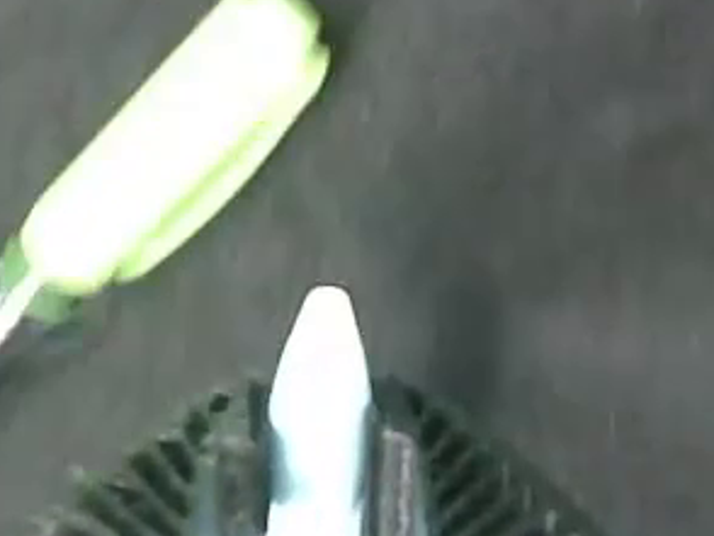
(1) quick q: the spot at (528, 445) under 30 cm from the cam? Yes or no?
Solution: Yes
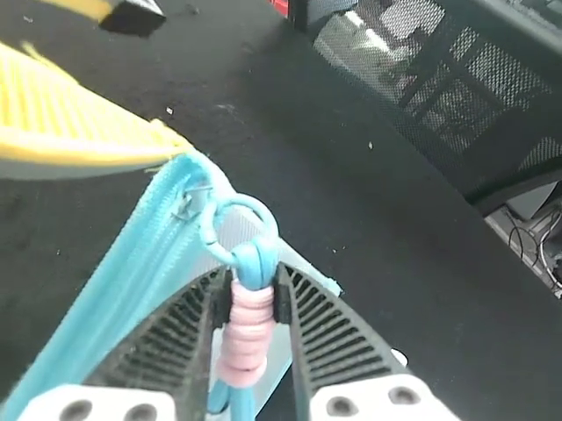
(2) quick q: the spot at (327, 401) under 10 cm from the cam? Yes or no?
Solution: Yes
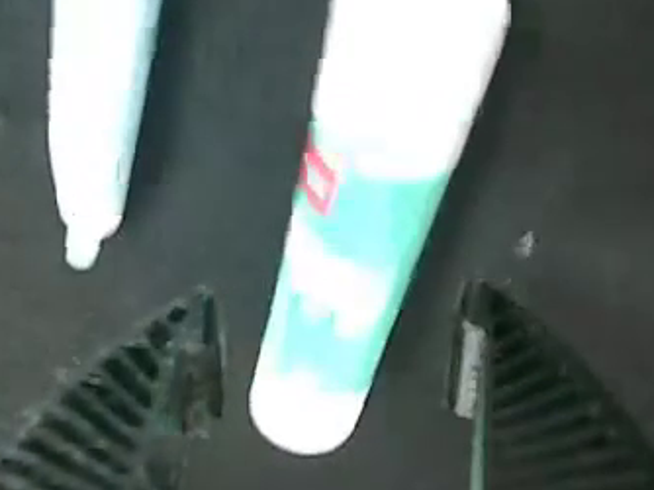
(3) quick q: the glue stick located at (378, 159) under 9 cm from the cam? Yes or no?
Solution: No
